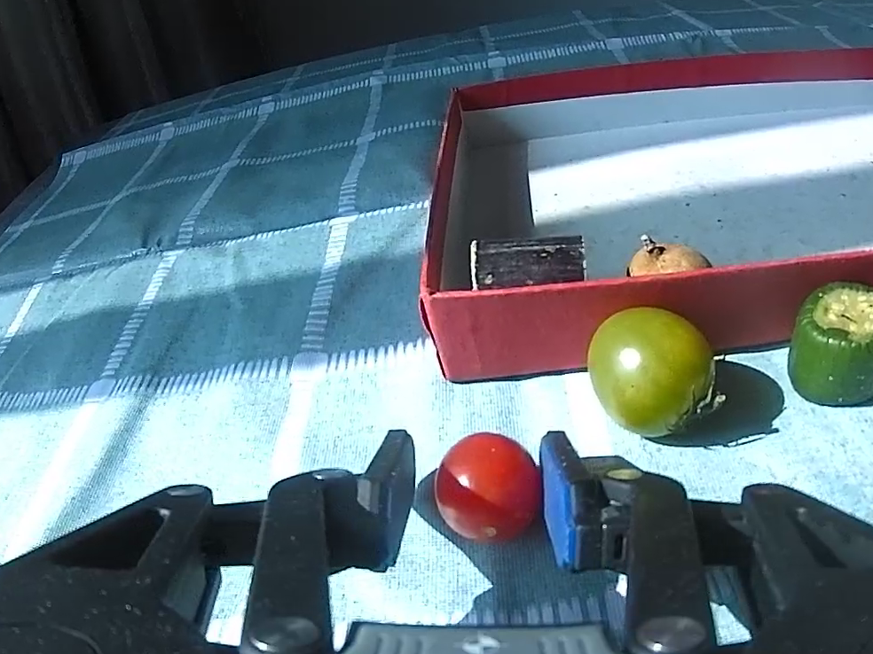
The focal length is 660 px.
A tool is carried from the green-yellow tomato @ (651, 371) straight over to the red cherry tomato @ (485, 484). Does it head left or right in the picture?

left

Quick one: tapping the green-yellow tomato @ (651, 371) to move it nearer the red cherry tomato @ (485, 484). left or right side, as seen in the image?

right

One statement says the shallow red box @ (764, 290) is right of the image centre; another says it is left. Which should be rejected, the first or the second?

the second

